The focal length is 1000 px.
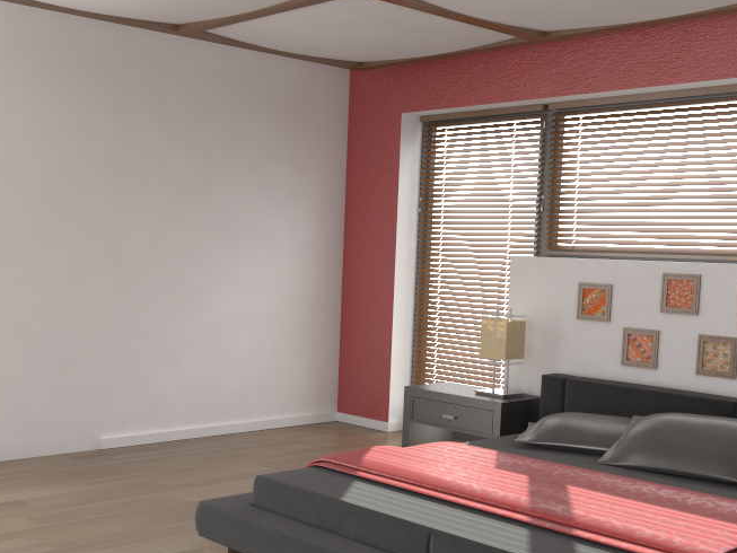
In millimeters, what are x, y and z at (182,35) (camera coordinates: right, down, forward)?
(-1039, -1339, 5604)

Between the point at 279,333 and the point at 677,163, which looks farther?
the point at 279,333

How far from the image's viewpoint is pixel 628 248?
5673mm

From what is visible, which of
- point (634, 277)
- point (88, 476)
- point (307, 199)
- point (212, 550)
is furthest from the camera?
point (307, 199)

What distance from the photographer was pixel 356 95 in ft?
22.7

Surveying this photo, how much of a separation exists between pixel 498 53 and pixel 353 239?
5.27 feet

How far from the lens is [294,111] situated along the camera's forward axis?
21.7 feet

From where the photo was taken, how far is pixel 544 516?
3356mm

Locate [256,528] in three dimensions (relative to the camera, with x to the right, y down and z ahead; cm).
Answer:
(-41, 93, 364)

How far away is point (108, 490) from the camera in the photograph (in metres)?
4.74

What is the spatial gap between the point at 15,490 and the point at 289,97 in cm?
316

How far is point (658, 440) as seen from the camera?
14.2ft

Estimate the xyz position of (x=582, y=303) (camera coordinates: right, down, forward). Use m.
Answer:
(1.16, 0.15, 5.53)

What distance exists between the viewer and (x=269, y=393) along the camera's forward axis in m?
6.58

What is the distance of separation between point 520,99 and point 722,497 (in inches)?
116

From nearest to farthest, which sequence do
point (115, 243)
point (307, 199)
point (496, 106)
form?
point (115, 243), point (496, 106), point (307, 199)

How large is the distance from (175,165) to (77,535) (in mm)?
2650

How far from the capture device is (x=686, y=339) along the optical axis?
5119 mm

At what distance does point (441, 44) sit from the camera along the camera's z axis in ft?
18.5

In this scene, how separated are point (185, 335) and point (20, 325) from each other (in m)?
1.09

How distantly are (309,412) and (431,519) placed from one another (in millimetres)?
3547

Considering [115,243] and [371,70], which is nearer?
[115,243]
